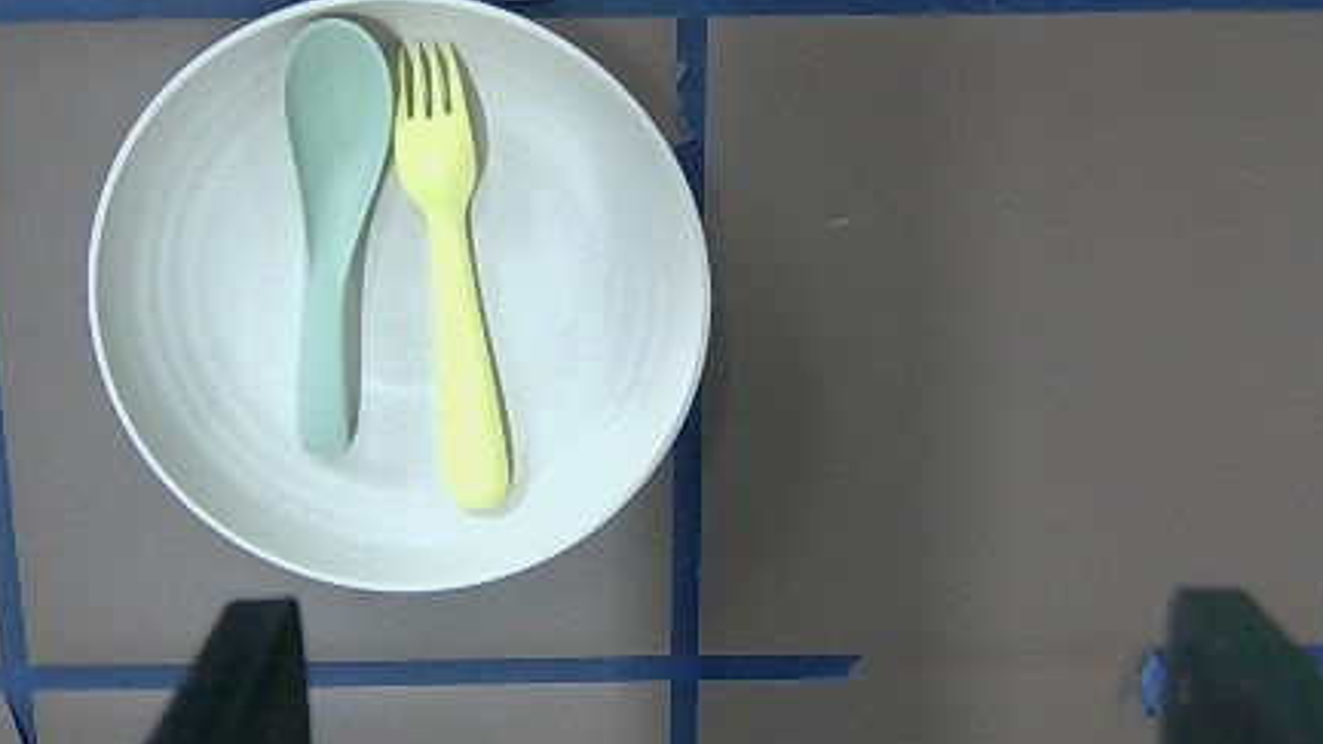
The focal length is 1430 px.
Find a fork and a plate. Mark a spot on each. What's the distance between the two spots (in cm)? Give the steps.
Fork: at (436, 163), depth ≈ 45.4 cm
Plate: at (586, 218), depth ≈ 47.4 cm
Difference across the image ≈ 5.0 cm
Depth difference = 47.4 − 45.4 = 2.0 cm
Distance = √(difference across the image² + depth difference²) = √(5.0² + 2.0²) = 5.4 cm
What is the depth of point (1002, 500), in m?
0.504
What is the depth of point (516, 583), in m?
0.510
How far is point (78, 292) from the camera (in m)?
0.482
